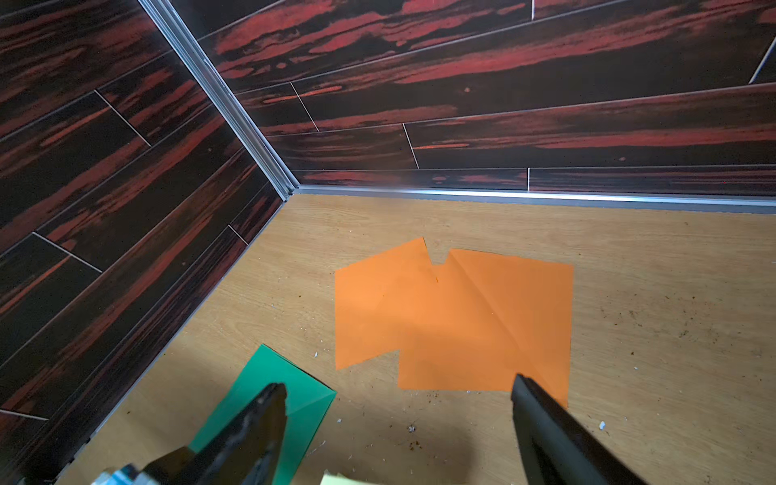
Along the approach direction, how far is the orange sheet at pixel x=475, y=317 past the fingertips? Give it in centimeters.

24.9 centimeters

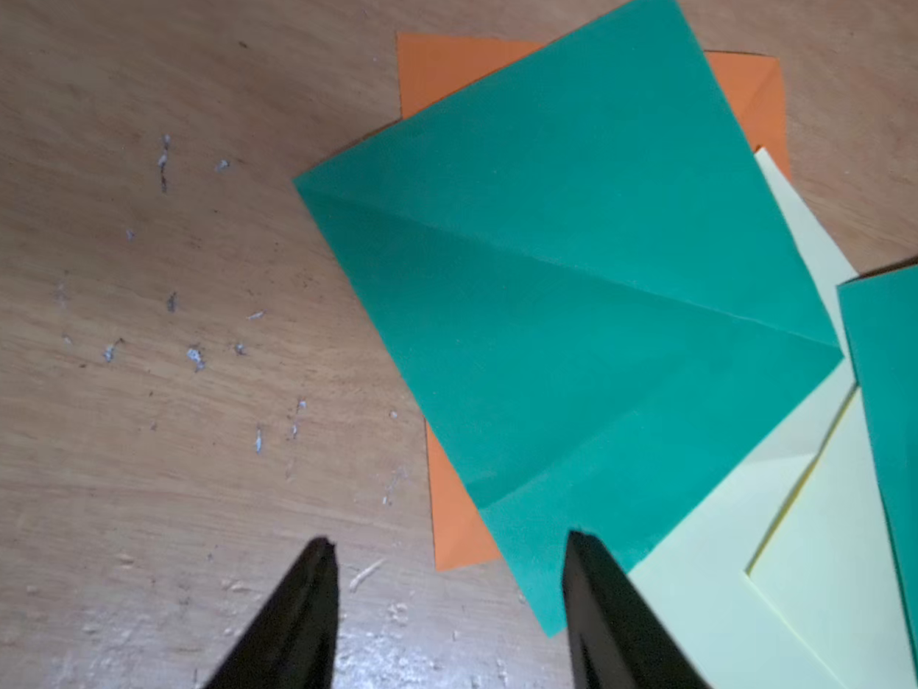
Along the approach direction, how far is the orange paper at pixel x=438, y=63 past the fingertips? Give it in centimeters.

15.0 centimeters

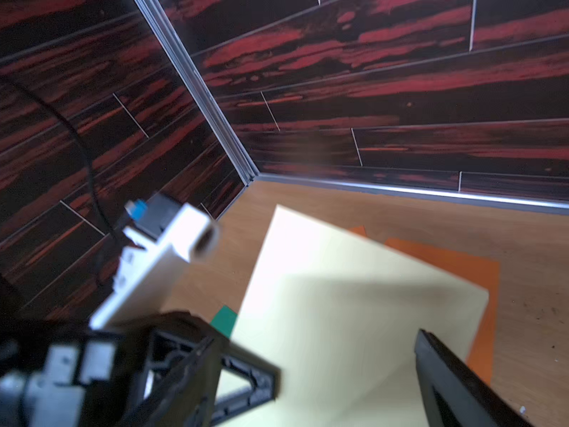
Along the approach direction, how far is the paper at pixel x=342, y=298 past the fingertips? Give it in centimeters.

4.7 centimeters

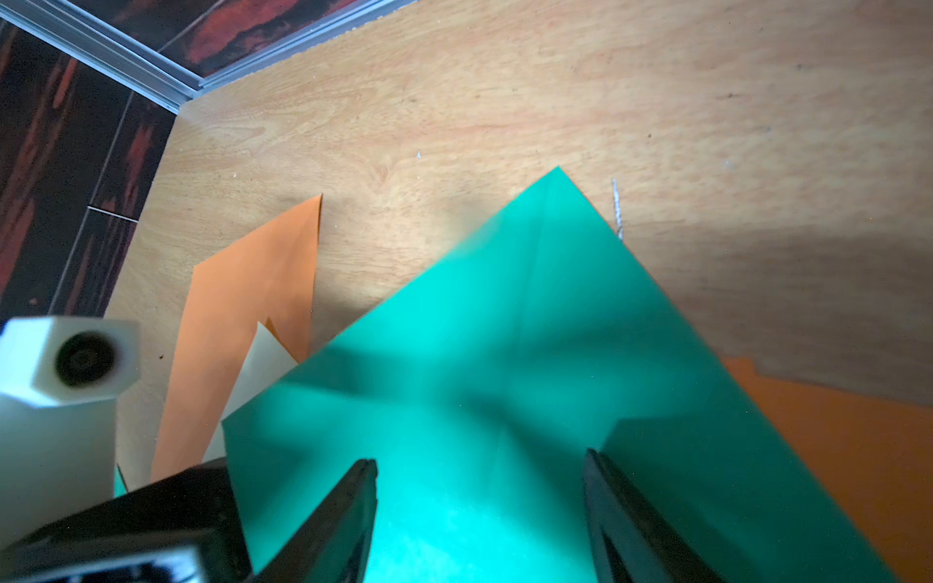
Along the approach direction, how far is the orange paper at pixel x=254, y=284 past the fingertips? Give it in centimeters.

14.7 centimeters

